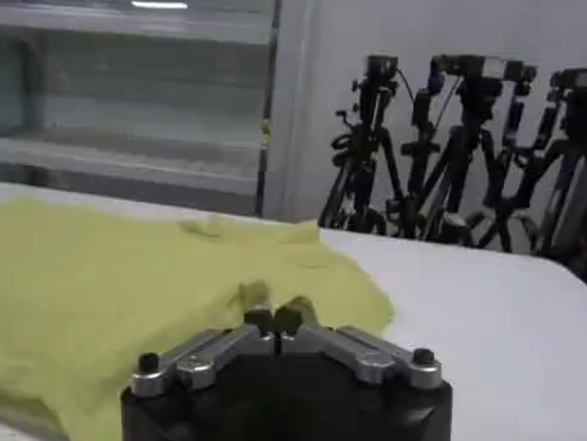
[INFO] the spot at pixel (292, 281) distance from lens (feet): 1.5
[INFO] the spot at pixel (480, 286)–the spot at pixel (299, 249) distance (feet): 0.7
[INFO] the spot at pixel (480, 286) depth (feet): 1.6
[INFO] the spot at pixel (299, 249) camera range (feet): 1.8
